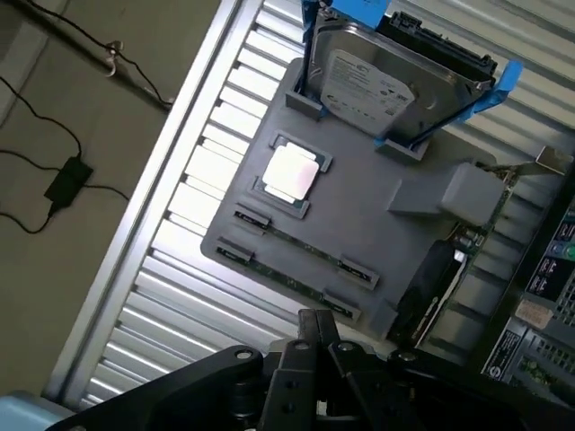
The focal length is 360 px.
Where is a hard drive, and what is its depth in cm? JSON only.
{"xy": [393, 80], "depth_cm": 21.4}
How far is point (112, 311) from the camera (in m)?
0.347
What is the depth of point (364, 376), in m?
0.088
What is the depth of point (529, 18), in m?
0.328
